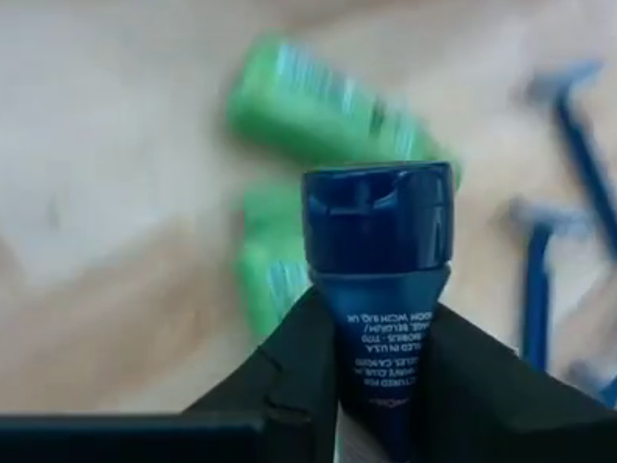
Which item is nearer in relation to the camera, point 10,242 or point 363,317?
point 363,317

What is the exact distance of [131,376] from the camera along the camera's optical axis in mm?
162

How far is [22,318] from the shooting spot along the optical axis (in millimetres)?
152

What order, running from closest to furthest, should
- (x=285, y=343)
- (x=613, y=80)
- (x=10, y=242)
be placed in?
(x=285, y=343)
(x=10, y=242)
(x=613, y=80)

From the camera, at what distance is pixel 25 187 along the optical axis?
0.159m

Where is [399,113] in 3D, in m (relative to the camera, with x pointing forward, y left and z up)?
(0.195, -0.036, 0.046)

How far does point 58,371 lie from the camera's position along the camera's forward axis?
154mm

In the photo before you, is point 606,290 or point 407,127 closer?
point 407,127

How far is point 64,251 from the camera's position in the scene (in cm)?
16.1

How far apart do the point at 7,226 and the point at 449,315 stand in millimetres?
135

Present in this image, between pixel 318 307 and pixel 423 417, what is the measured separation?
0.026 meters

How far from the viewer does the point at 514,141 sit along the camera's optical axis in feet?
0.847

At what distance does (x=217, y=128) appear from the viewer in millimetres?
190

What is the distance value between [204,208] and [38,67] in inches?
2.79

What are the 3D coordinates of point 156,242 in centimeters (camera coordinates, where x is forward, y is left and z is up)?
(17.3, 5.1, -0.4)

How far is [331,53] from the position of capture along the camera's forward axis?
21.9cm
